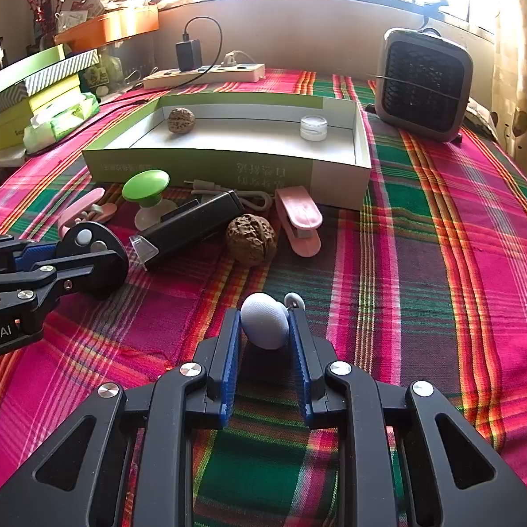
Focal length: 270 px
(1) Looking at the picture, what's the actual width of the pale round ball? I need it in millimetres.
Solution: 20 mm.
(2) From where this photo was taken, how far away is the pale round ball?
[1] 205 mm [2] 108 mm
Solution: [2] 108 mm
